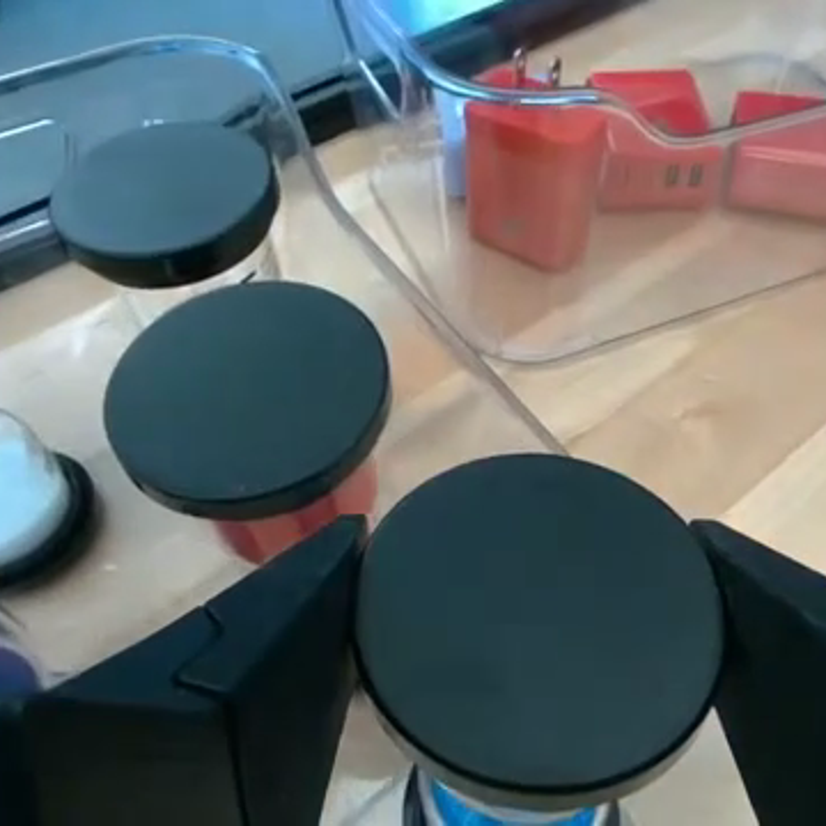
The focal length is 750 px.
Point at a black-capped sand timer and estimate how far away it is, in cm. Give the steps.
Location: (540, 609)
Opposite edges: (356, 640), (723, 640)
Apparent size = 723 - 356 = 367 px
Actual size ~ 4.3 cm
Depth = focal length * actual size / apparent size = 750 * 4.3 / 367 = 8.8 cm
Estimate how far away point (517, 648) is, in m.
0.09
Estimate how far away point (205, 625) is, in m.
0.07
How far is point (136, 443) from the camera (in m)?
0.11
